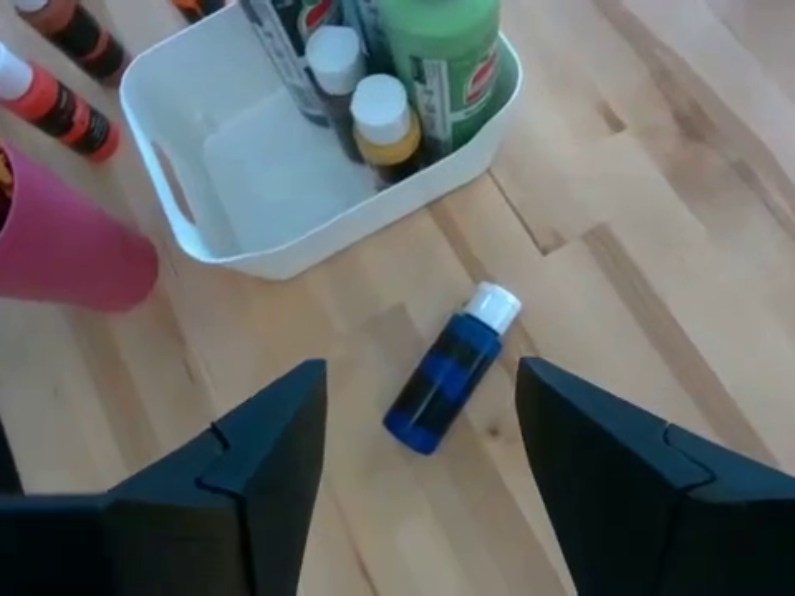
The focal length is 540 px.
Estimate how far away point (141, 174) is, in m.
0.38
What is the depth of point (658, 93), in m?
0.33
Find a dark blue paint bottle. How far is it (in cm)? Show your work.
Position in the image: (446, 376)
Edge pixels: (403, 442), (506, 288)
Apparent size = √((506 − 403)² + (442 − 288)²) = 185 px
True size ≈ 10.1 cm
Distance = focal length × true size ÷ apparent size = 540 × 10.1 ÷ 185 = 29.5 cm
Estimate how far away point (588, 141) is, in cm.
33.5
